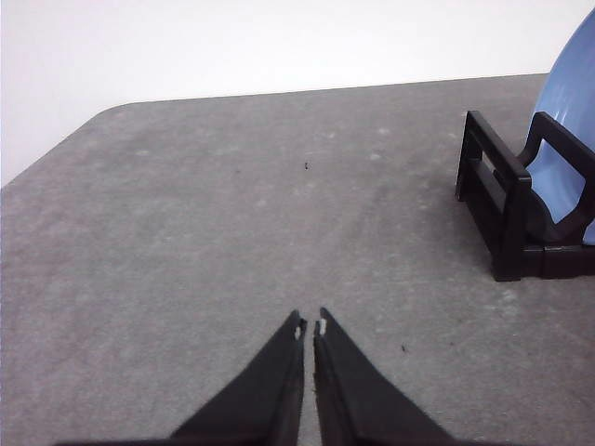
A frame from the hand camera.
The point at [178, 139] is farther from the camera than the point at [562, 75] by 8 inches.
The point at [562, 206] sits 13 inches from the camera.
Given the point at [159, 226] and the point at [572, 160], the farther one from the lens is the point at [159, 226].
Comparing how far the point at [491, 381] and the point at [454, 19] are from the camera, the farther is the point at [454, 19].
